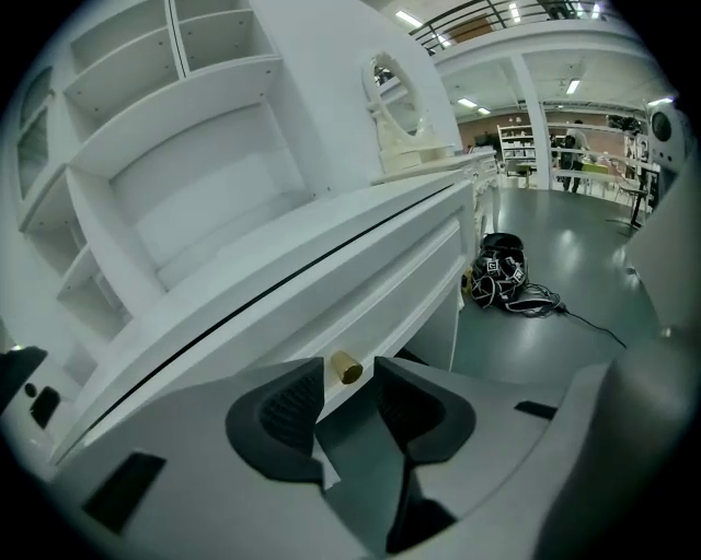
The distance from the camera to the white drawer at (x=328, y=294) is 12.6 cm.
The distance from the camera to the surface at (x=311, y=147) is 49.8 cm.
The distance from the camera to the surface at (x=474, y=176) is 64.2 cm.
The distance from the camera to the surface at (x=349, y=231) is 13.3 cm.
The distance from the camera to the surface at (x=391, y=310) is 15.2 cm.
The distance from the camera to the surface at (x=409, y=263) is 15.7 cm.
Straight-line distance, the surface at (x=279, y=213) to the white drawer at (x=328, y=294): 65.5 cm.
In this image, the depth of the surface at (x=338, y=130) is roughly 70.3 cm.
